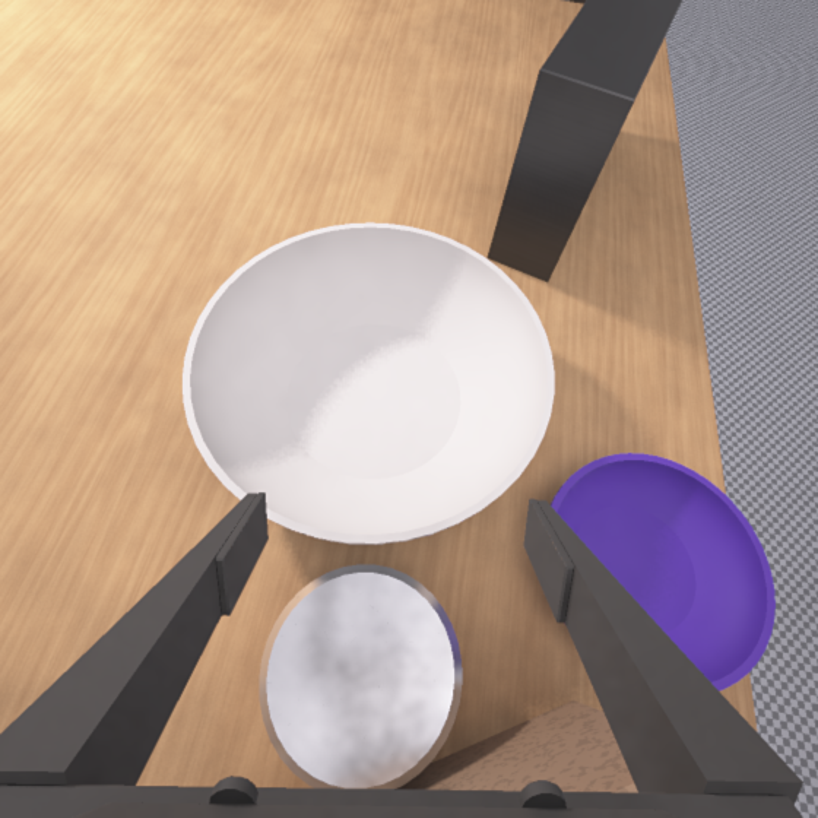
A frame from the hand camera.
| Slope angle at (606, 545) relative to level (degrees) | 0 degrees |
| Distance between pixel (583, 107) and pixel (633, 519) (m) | 0.217 m |
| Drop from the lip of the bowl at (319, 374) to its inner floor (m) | 0.046 m |
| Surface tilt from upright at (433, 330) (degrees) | 60 degrees |
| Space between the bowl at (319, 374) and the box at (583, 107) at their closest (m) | 0.046 m |
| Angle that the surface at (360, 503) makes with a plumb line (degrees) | 54 degrees |
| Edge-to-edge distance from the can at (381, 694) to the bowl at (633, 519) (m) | 0.049 m |
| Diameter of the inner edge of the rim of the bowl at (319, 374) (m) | 0.184 m |
